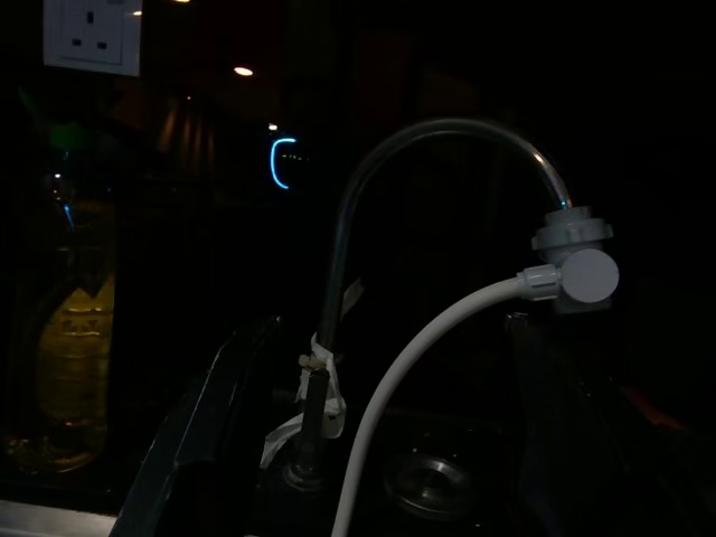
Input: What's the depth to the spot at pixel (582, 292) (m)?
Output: Looks like 0.236 meters.
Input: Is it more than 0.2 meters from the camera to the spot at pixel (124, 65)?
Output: yes
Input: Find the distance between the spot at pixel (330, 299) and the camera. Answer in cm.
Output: Around 35.4 centimeters.
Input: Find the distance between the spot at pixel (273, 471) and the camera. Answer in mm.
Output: About 387 millimeters.
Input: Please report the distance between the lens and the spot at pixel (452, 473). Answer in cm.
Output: Somewhere near 40.7 centimeters.
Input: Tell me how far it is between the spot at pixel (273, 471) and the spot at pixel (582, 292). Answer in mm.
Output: Approximately 296 millimeters.
